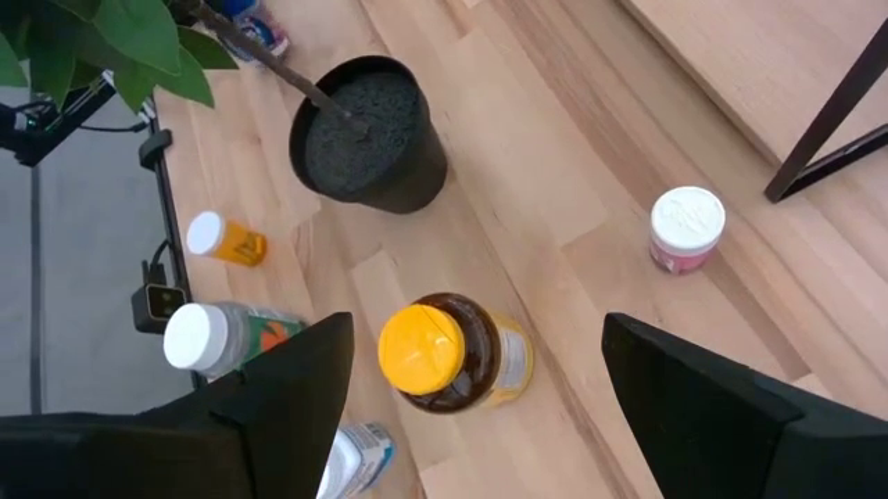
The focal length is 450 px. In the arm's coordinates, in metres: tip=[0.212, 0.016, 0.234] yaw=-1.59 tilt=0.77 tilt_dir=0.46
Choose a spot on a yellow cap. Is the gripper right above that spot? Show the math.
Yellow cap: at (447, 352)
Going straight down, the gripper lands at: (599, 372)
Error right in the image ≈ -0.061 m
Error up in the image ≈ 0.006 m
Image right, in the arm's axes = (cos(yaw), sin(yaw)) = (cos(-1.59), sin(-1.59)) = (-0.019, -1.000)
Image up, in the arm's axes = (-sin(yaw), cos(yaw)) = (1.000, -0.019)
Move = error right × image right + error up × image up = -0.061 × (-0.019, -1.000) + 0.006 × (1.000, -0.019) = (0.007, 0.061) m
Target = tip + move = (0.212, 0.016) + (0.007, 0.061) = (0.219, 0.077) m
Length of the move = √(0.007² + 0.061²) = 0.061 m
Lined up (within 0.02 m)? 0.061 ≥ 0.02, so no
